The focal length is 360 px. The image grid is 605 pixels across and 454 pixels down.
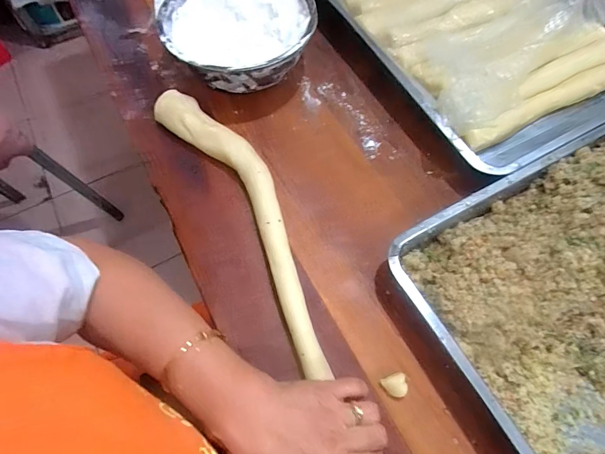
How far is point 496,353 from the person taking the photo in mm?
379

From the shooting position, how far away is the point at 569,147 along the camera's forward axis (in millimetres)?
446

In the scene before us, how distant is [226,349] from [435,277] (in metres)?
0.240

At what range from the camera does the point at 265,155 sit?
51.9 centimetres

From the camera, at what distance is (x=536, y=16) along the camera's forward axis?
1.627ft

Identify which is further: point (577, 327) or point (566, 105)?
point (566, 105)

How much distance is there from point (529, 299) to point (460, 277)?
0.213 feet

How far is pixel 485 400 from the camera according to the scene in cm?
32.9

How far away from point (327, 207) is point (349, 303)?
0.131m

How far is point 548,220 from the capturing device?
15.39 inches

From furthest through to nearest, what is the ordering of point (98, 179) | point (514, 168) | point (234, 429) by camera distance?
point (98, 179), point (514, 168), point (234, 429)

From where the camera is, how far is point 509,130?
509mm

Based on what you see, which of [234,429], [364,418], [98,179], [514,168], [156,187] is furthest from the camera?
[98,179]

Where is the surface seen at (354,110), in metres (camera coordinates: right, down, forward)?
(0.079, -0.176, 0.543)

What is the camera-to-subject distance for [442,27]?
564 millimetres

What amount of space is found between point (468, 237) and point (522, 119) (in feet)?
0.764

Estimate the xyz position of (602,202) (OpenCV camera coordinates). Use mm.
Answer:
(323, -26, 386)

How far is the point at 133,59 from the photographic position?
0.609 meters

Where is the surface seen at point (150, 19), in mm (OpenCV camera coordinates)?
(-269, -368, 634)

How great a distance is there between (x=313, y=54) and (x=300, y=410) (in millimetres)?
524

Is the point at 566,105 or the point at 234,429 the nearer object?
the point at 234,429

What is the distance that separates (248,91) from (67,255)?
13.99 inches

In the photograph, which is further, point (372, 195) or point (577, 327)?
point (372, 195)
